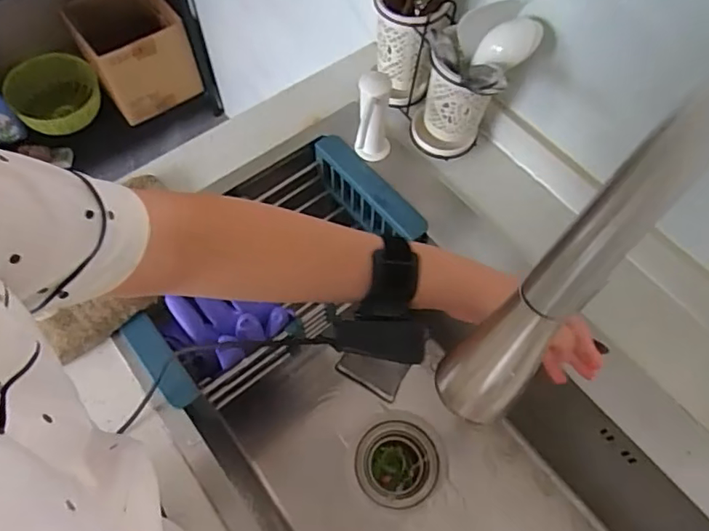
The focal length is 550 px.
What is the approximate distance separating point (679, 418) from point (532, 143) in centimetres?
35.4

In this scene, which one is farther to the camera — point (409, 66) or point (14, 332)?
point (409, 66)

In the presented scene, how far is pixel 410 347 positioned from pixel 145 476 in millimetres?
206

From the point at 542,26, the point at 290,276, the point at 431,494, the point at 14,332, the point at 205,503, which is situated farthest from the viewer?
the point at 431,494

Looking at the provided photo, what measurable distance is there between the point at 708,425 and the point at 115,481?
569mm

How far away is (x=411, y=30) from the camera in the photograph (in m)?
0.645

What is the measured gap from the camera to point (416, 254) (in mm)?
416

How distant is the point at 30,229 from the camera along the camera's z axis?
0.268 meters

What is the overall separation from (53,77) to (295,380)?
4.151ft

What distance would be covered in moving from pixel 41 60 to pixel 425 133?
1.368m

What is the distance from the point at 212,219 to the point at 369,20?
924 millimetres

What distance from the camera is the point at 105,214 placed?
0.305 meters

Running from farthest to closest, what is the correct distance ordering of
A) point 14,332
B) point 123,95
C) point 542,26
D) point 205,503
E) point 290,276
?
1. point 123,95
2. point 542,26
3. point 205,503
4. point 290,276
5. point 14,332

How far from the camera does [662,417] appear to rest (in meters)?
0.583

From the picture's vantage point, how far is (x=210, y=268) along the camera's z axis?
37.8cm

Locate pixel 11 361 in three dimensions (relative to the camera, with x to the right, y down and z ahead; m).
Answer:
(-0.146, 0.041, 0.236)

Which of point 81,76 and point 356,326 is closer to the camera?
point 356,326

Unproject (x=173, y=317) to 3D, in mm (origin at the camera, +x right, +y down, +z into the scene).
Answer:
(-200, 58, 610)

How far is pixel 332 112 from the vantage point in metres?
0.762

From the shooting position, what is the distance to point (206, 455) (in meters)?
0.541

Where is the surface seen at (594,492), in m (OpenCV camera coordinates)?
(0.301, 0.285, 0.690)

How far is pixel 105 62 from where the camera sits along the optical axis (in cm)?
141.2
